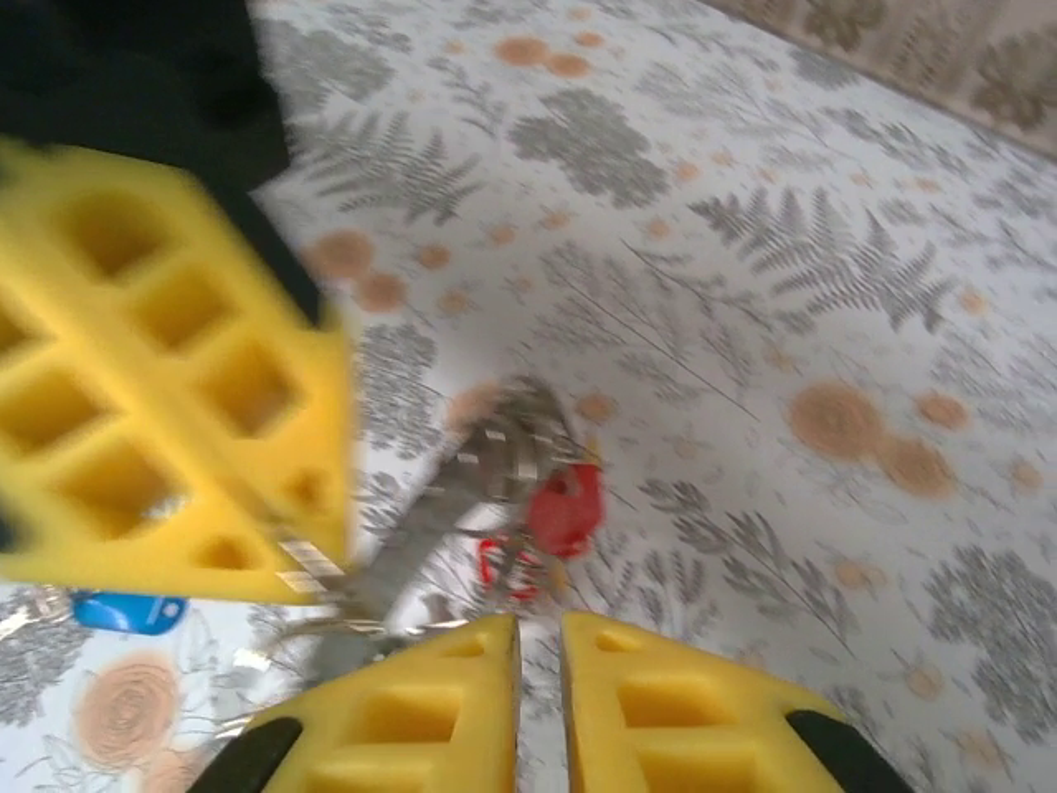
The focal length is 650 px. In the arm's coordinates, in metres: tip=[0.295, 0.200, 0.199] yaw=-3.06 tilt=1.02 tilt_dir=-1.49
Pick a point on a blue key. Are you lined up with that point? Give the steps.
Blue key: pixel (144, 615)
Going straight down, the gripper lands at: (540, 753)
Gap right in the image ≈ -0.168 m
Gap up in the image ≈ 0.053 m
Image right, in the arm's axes = (cos(yaw), sin(yaw)) = (cos(-3.06), sin(-3.06)) = (-0.997, -0.082)
Image up, in the arm's axes = (-sin(yaw), cos(yaw)) = (0.082, -0.997)
Move = gap right · image right + gap up · image up = -0.168 · (-0.997, -0.082) + 0.053 · (0.082, -0.997) = (0.172, -0.039) m
Goal = tip + move = (0.295, 0.200) + (0.172, -0.039) = (0.467, 0.161) m
Length of the move = √(0.172² + (-0.039)²) = 0.176 m
Lined up (within 0.02 m)? 0.176 ≥ 0.02, so no
